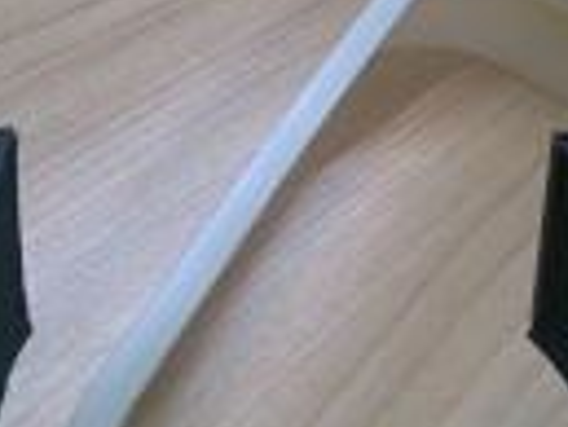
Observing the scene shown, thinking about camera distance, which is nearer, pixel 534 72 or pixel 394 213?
pixel 394 213

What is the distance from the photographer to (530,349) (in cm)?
18.7

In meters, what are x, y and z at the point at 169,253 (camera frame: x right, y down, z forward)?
(-0.021, 0.007, 0.173)

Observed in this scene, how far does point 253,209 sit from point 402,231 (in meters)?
0.049

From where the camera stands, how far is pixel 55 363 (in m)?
0.156

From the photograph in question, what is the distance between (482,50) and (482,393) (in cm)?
8.4

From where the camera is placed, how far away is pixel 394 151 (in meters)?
0.202

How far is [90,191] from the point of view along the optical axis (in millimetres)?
174

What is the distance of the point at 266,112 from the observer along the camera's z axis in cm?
19.7

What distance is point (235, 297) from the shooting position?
0.172 m

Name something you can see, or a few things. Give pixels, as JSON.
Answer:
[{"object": "white ring", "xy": [301, 169]}]

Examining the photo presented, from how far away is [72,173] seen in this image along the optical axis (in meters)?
0.175

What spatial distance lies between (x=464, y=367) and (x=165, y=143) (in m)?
0.070

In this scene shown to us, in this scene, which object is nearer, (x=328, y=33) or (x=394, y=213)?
(x=394, y=213)

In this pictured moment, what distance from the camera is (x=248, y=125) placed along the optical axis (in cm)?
19.4

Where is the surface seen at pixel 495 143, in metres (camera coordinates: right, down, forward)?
(0.045, -0.016, 0.213)

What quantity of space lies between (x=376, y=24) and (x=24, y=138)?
6.9 centimetres
